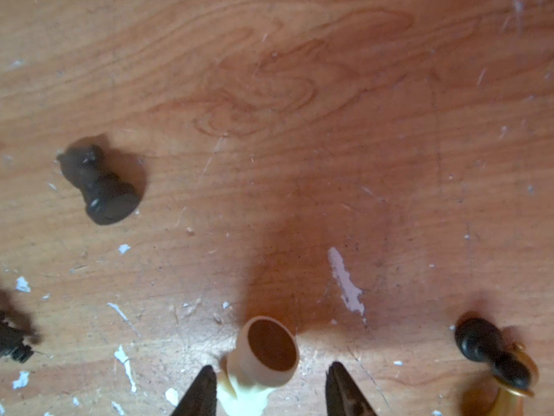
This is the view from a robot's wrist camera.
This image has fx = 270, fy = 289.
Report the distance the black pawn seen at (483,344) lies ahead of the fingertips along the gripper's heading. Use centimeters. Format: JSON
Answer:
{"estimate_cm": 1.0}
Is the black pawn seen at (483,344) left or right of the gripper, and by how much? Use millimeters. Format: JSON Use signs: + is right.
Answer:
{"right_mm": 77}
